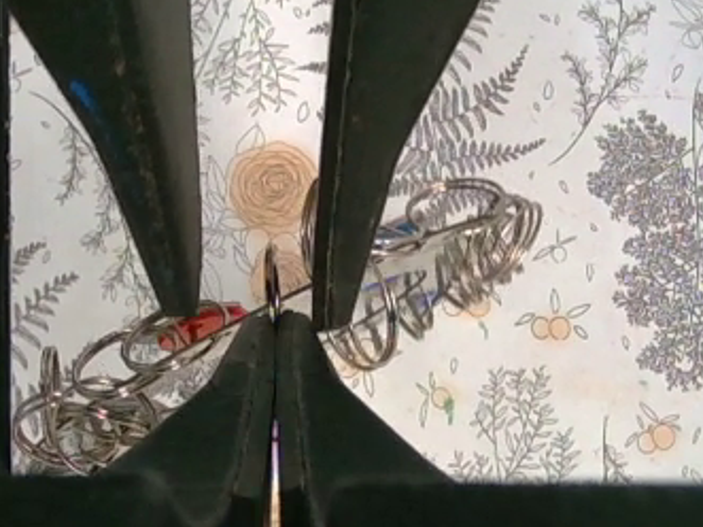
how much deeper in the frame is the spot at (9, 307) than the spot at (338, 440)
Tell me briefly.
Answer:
The gap is 25.5 cm.
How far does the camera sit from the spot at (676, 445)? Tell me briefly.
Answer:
About 36.0 cm.
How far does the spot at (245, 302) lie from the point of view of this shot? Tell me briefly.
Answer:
Close to 35.1 cm.
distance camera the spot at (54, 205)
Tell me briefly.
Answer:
I'd say 34.8 cm.
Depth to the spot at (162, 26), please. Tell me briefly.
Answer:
Roughly 10.3 cm.
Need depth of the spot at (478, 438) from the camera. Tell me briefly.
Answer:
The depth is 35.3 cm.
